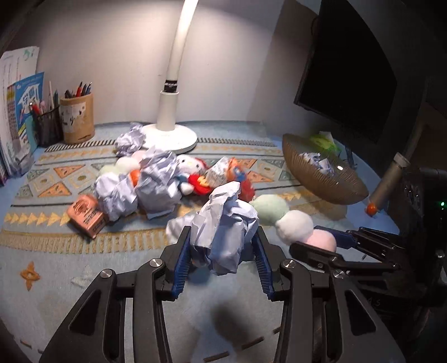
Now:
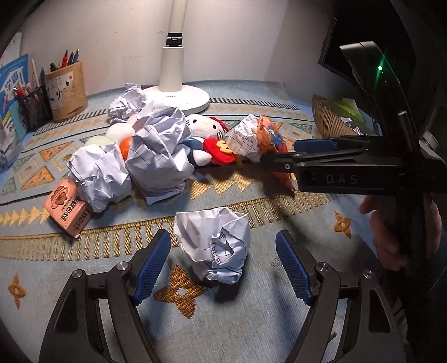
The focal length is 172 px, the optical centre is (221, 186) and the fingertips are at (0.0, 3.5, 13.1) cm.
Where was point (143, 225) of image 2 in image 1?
[144, 232]
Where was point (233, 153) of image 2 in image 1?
[209, 186]
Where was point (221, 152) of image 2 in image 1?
[201, 185]
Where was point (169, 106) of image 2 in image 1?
[166, 150]
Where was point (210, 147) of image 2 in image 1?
[193, 181]
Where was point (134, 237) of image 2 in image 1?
[138, 239]
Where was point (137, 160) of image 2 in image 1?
[144, 188]
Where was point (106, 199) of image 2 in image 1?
[119, 212]
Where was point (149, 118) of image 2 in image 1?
[152, 159]
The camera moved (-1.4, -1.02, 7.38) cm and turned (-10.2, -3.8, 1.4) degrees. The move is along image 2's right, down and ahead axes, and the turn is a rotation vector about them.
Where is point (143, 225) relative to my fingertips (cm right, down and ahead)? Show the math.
In image 1: (144, 232)
Lens distortion: too large to triangulate
Depth by eye ≈ 14.0 cm
Right of the camera ≈ -7.0 cm
Down from the camera ≈ 3.5 cm
Offset = (right, down, depth) − fingertips = (-7.0, 3.5, 14.0) − (0.0, 3.5, 13.1) = (-7.0, 0.0, 0.9) cm
Is that point where the fingertips would close? no
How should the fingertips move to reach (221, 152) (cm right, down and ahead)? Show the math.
In image 1: (201, 185)
Lens distortion: small
With the camera's turn undone = (201, 185) rotated by (10.2, 3.8, -1.4) degrees = (212, 154)
Shift in x = 212 − 221 = -9 px, too small to triangulate
Depth by eye ≈ 18.3 cm
Right of the camera = (x − centre x) × depth ÷ focal length = (221 − 221) × 18.3 ÷ 172 = 0.0 cm
Down from the camera = (y − centre y) × depth ÷ focal length = (152 − 186) × 18.3 ÷ 172 = -3.6 cm
Offset = (right, down, depth) − fingertips = (0.0, -3.6, 18.3) − (0.0, 3.5, 13.1) = (0.0, -7.1, 5.2) cm
Is that point where the fingertips would close? no
